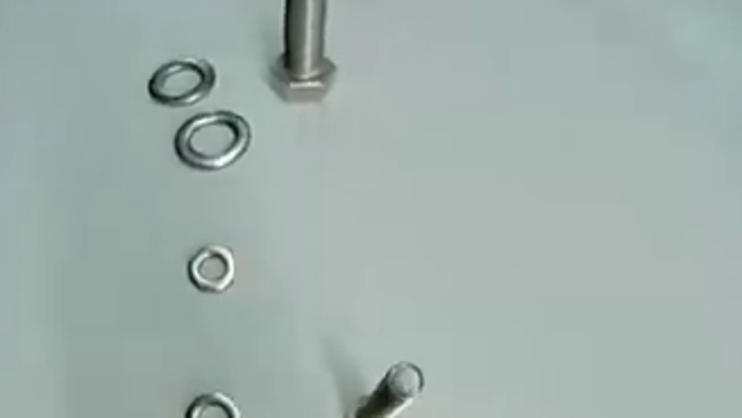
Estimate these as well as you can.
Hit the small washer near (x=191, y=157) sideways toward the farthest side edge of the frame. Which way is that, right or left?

right

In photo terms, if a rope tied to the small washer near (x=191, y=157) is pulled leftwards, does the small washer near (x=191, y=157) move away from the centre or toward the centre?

away from the centre

